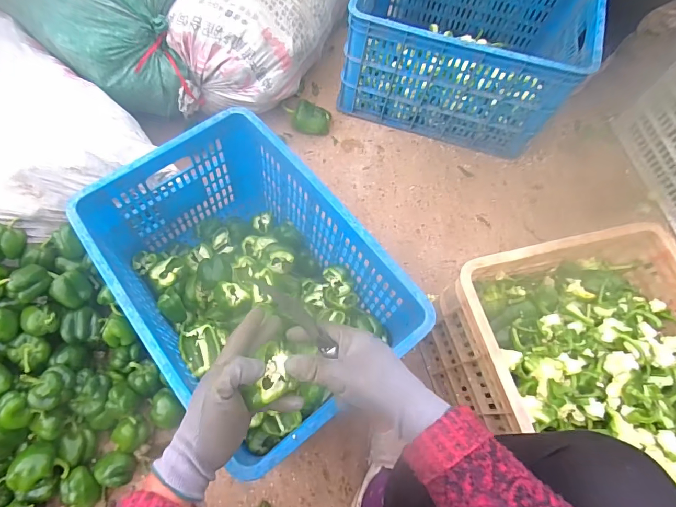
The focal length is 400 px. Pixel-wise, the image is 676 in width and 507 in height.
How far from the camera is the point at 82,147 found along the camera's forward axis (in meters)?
0.690

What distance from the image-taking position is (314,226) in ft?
2.468

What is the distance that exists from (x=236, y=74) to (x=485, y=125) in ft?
1.986

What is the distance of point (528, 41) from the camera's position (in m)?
1.100

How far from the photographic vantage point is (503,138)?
40.63 inches

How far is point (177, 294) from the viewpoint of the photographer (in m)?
0.732

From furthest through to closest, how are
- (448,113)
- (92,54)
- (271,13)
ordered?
(448,113) > (271,13) > (92,54)

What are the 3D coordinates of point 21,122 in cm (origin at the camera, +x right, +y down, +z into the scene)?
(-57.7, -24.0, 66.7)

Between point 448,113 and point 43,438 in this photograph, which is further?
point 448,113

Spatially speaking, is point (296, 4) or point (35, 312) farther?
point (296, 4)

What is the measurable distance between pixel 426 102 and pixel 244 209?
1.681ft

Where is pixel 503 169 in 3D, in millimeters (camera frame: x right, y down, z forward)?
(418, -217, 1071)

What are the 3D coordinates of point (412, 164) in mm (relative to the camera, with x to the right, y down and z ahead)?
(185, -227, 1040)

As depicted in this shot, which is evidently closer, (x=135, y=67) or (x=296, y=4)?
(x=135, y=67)

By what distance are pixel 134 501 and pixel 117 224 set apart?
20.22 inches

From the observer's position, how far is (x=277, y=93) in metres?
0.933

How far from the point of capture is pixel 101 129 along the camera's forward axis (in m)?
0.733

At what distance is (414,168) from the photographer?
1037 millimetres

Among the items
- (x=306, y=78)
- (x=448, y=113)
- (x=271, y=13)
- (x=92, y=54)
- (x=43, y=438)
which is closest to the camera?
(x=43, y=438)

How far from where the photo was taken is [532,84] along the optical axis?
875 mm

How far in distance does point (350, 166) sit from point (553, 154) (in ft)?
1.743

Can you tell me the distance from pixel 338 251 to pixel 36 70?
722 millimetres

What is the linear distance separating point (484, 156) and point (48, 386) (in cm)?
108.7
